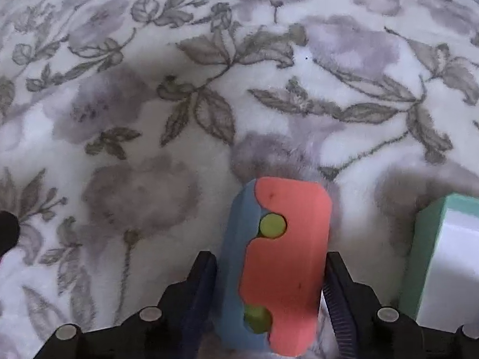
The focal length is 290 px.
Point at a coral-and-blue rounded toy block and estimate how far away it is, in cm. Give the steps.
Location: (279, 265)
Edges: (218, 258), (324, 273)
Span in the image = √((324 - 218)² + (273 - 258)²) = 107 px
Actual span ≈ 4.2 cm
Distance = focal length × actual span / span in the image = 290 × 4.2 / 107 = 11.4 cm
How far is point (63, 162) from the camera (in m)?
0.148
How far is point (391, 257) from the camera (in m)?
0.123
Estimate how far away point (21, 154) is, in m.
0.152
